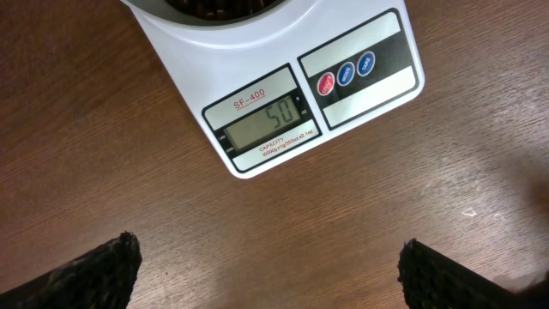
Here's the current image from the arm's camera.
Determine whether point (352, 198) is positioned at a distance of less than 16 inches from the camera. Yes.
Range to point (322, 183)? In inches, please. 9.0 inches.
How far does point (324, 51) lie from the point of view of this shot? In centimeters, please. 18.0 centimeters.
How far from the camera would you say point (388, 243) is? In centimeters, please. 24.2 centimeters.
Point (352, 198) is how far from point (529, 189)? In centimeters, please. 14.5 centimeters.
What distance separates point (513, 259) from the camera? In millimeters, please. 244 millimeters.
